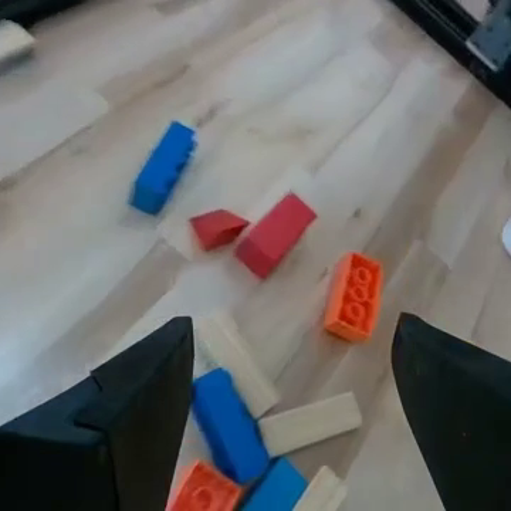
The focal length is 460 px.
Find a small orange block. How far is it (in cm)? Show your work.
Position in the image: (352, 303)
Edges: (329, 292), (379, 302)
Size in the image = √((379 − 329)² + (302 − 292)²) = 51 px
Physical size ≈ 4.1 cm
Depth = focal length × physical size / size in the image = 460 × 4.1 / 51 = 37.0 cm
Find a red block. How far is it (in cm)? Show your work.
Position in the image: (270, 240)
Edges: (247, 267), (303, 203)
Size in the image = √((303 − 247)² + (267 − 203)²) = 85 px
Physical size ≈ 6.6 cm
Depth = focal length × physical size / size in the image = 460 × 6.6 / 85 = 35.7 cm
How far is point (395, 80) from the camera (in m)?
0.525
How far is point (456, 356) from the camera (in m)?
0.081
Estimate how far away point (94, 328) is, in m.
0.294
